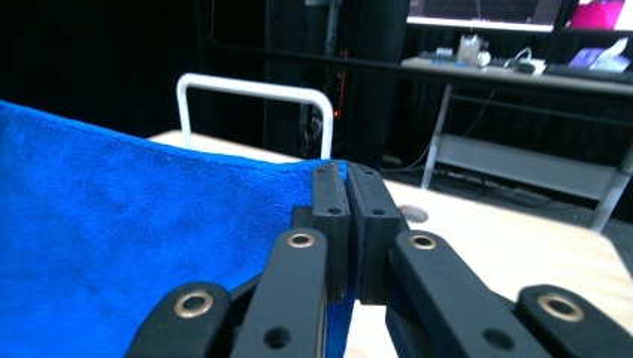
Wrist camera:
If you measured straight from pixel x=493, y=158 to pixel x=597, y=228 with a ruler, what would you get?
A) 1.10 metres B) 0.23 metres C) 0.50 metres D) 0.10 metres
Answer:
C
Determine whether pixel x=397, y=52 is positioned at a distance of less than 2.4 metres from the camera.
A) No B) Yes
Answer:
B
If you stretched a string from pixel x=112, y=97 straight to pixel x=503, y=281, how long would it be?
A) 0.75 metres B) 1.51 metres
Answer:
B
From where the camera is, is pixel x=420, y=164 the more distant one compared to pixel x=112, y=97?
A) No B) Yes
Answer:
B
